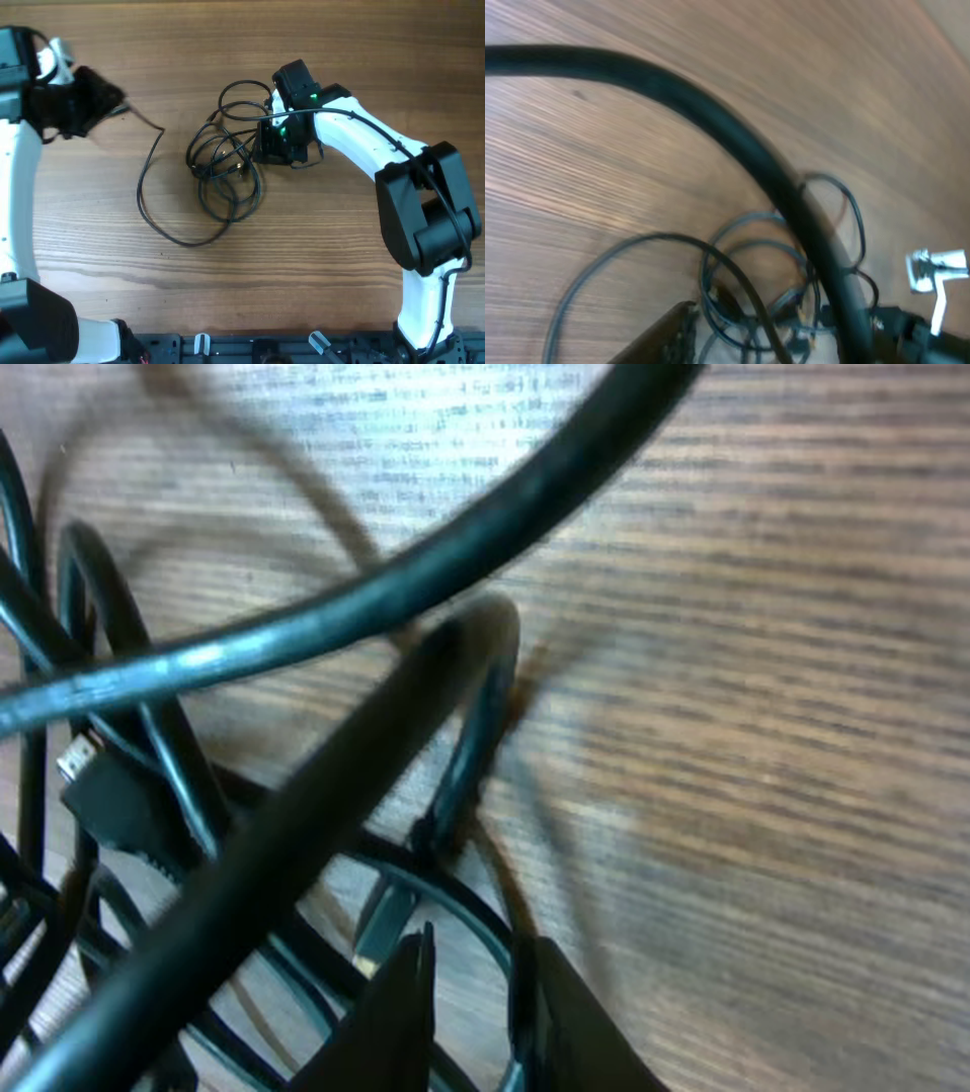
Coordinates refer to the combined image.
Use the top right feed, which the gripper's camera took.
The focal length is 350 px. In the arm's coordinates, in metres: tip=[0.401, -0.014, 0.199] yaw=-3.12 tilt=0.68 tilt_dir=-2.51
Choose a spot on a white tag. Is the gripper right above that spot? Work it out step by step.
White tag: at (934, 266)
Spot straight below the gripper: (618, 217)
Gap right in the picture: about 0.255 m
Gap up in the picture: about -0.051 m
Picture right, in the arm's axes = (cos(yaw), sin(yaw)) = (cos(-3.12), sin(-3.12)) = (-1.000, -0.022)
Picture up, in the arm's axes = (-sin(yaw), cos(yaw)) = (0.022, -1.000)
Move = gap right * picture right + gap up * picture up = 0.255 * (-1.000, -0.022) + (-0.051) * (0.022, -1.000) = (-0.256, 0.045) m
Goal = tip + move = (0.401, -0.014) + (-0.256, 0.045) = (0.145, 0.031) m
Length of the move = sqrt((-0.256)^2 + 0.045^2) = 0.260 m
Lined up (within 0.02 m)? 0.260 >= 0.02, so no
